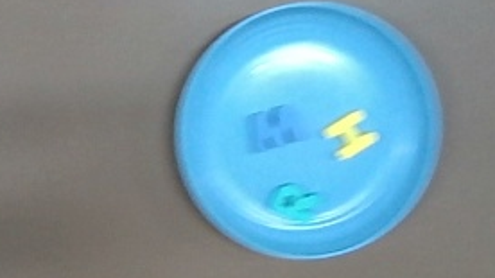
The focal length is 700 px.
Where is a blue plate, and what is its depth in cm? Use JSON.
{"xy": [311, 121], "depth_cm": 54.3}
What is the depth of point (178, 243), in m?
0.562
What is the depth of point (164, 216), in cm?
55.9
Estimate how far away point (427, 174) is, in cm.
52.5
